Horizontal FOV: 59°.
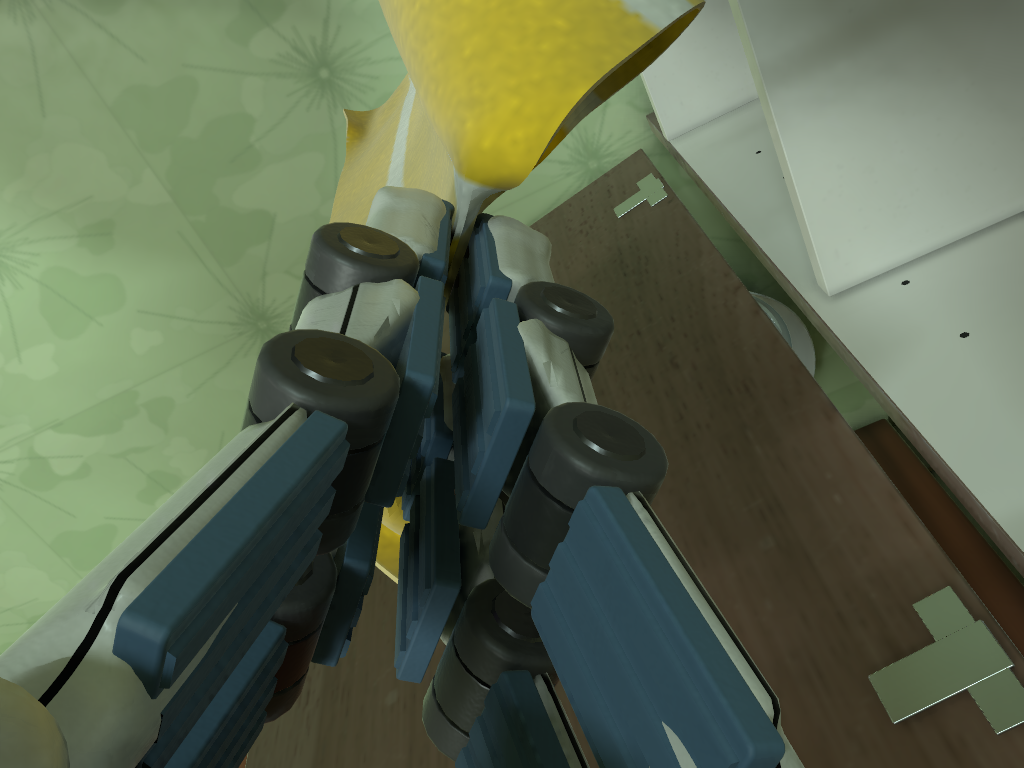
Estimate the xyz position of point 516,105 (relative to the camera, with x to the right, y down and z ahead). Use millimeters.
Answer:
(1, -43, 138)

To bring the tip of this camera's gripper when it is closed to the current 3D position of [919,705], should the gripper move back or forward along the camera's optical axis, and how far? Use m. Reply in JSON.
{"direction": "forward", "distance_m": 0.171}

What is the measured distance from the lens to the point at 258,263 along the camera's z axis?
0.96m

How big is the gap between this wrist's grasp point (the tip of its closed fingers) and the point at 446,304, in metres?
0.02

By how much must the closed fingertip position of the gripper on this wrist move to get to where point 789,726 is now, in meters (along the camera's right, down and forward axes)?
(0.121, 0.133, 0.197)

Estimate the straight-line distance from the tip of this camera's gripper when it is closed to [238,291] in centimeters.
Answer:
87.6

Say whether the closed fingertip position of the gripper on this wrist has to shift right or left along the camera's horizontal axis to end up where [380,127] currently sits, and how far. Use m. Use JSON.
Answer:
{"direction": "left", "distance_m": 0.042}

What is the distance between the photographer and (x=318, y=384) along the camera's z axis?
0.09 m

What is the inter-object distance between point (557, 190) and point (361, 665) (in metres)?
0.57

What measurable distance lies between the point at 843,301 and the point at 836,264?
2.2 centimetres

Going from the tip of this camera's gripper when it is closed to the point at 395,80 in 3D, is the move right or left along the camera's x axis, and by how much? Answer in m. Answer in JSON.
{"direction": "left", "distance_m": 0.099}

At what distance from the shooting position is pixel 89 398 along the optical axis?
1022 mm

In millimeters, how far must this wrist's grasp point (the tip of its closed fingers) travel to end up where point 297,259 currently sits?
849

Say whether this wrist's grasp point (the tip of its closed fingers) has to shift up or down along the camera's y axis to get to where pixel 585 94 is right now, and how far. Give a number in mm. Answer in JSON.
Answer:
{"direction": "up", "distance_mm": 42}

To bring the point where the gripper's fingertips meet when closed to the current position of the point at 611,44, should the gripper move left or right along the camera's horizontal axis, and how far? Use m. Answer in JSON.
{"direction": "right", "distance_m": 0.030}

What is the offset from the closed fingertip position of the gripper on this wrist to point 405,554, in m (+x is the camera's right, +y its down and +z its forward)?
(-0.002, 0.028, -0.011)

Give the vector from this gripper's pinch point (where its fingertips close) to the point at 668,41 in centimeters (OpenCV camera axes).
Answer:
(4.2, -6.0, 1.3)

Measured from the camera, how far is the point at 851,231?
50.7 cm

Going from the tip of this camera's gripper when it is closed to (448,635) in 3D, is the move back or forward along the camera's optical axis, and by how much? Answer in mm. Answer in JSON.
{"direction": "back", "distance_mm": 19}

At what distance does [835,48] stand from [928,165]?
0.09 metres
